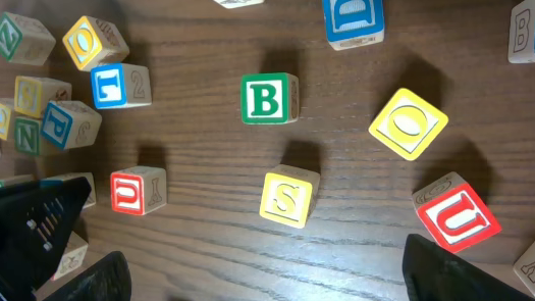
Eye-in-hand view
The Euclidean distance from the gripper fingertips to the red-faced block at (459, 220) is 5.2 inches.
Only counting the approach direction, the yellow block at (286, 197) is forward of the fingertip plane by 4.0 inches.
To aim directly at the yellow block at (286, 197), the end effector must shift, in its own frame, down.
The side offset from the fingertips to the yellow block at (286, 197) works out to 0.7 inches to the right.
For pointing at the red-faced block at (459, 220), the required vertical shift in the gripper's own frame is down.
